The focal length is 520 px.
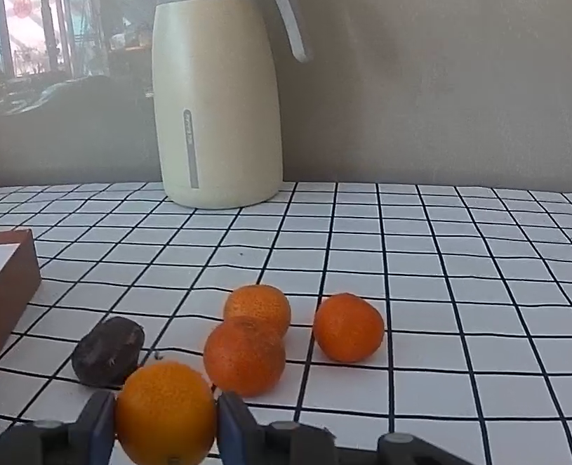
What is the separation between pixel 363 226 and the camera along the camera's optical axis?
482mm

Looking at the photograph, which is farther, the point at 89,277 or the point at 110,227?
the point at 110,227

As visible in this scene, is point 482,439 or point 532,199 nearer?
point 482,439

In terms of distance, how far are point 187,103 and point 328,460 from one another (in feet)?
1.508

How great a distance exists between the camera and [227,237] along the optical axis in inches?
18.33

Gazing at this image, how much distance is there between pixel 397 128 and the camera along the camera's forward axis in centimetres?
61.1

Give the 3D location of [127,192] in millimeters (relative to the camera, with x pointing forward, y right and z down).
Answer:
(603, -187, -49)

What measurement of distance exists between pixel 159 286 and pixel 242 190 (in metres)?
0.179

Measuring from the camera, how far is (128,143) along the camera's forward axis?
26.20 inches

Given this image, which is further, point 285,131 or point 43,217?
point 285,131

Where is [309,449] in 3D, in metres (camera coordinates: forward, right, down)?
(0.085, 0.005, 0.037)

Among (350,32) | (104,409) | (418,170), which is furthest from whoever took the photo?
(418,170)

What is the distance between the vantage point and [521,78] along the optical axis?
22.27 inches

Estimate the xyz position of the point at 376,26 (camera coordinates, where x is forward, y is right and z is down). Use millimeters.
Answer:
(574, 114, -237)

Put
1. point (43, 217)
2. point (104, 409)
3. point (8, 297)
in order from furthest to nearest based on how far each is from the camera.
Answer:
1. point (43, 217)
2. point (8, 297)
3. point (104, 409)

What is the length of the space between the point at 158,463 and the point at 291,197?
459 millimetres

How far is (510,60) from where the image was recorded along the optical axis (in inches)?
22.11

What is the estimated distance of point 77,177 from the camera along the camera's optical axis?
2.269ft

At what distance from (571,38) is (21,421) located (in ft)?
2.185

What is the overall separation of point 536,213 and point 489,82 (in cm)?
16.7

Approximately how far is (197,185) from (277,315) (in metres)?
0.264

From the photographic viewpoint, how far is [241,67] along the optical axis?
0.497 meters

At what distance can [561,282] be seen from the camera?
0.370m
